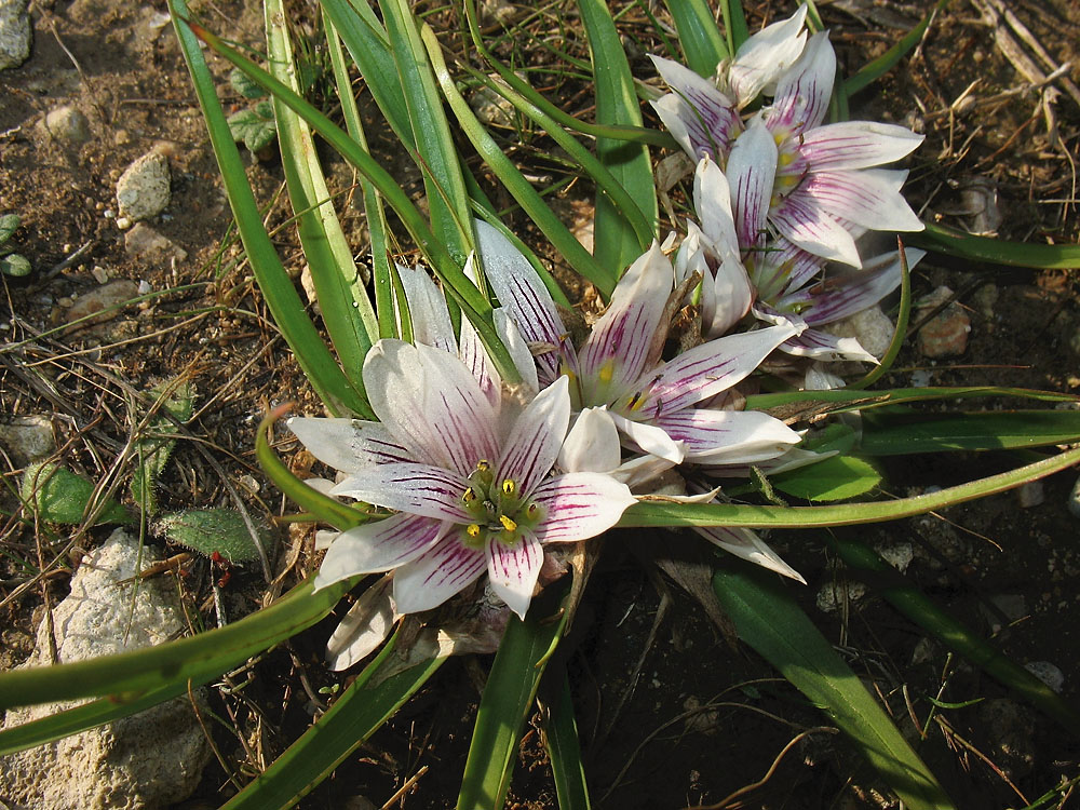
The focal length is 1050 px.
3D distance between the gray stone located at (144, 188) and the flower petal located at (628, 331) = 4.0 in.
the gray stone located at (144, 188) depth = 7.8 in.
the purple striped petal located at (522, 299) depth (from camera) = 6.4 in.
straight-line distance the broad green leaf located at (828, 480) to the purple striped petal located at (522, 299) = 2.2 in.
